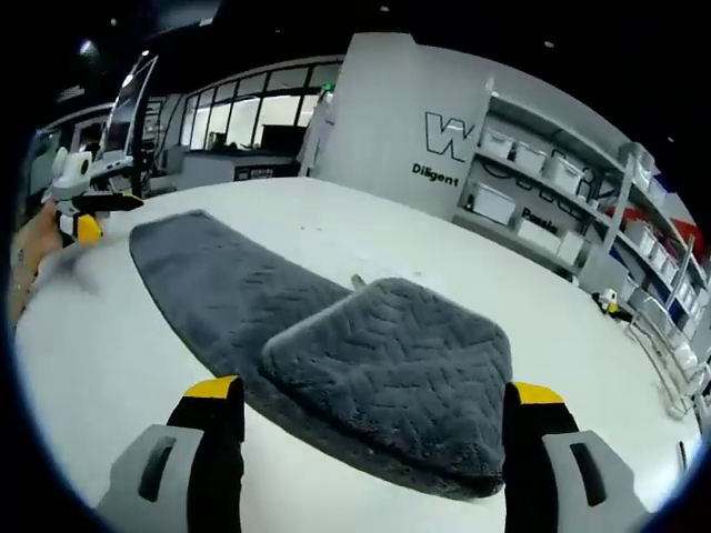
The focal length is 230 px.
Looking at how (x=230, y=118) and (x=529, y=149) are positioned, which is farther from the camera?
(x=230, y=118)

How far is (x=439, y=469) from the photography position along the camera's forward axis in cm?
10.4

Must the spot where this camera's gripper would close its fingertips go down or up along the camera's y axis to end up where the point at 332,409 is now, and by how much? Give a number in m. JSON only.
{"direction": "down", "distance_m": 0.026}

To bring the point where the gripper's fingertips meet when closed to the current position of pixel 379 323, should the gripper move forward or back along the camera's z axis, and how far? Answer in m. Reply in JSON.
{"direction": "forward", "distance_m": 0.068}

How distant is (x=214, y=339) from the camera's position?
6.28 inches

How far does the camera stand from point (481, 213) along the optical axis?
1939mm

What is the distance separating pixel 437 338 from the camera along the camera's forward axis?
19.5 centimetres

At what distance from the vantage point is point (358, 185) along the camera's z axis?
8.578 feet

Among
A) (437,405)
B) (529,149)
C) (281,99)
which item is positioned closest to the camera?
(437,405)

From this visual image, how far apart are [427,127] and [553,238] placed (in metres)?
1.732

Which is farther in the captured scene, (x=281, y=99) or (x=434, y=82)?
(x=281, y=99)

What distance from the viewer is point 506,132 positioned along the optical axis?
1822 mm

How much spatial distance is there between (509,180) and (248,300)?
2.621 metres

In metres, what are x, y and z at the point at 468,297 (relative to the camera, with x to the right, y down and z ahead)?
(0.160, 0.032, 0.357)

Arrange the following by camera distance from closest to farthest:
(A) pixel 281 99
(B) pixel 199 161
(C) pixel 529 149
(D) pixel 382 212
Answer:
(D) pixel 382 212
(C) pixel 529 149
(B) pixel 199 161
(A) pixel 281 99

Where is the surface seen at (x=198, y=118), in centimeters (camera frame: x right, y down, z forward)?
(-432.0, -402.2, 370.9)

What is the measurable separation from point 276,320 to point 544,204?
9.000 feet

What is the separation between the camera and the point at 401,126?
2.197m

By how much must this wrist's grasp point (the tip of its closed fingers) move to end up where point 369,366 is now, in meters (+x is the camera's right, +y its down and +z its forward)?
(-0.011, 0.008, 0.029)

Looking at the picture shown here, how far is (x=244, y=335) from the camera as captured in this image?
0.574 ft

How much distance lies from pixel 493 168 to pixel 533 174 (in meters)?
0.641

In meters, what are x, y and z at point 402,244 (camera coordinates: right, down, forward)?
(0.071, -0.068, 0.491)

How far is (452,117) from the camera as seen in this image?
1988 millimetres

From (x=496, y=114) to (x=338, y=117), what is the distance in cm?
176.4

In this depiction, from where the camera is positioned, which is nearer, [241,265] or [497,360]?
[497,360]

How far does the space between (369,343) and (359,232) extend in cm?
34.5

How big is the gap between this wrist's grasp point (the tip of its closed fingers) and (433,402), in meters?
0.042
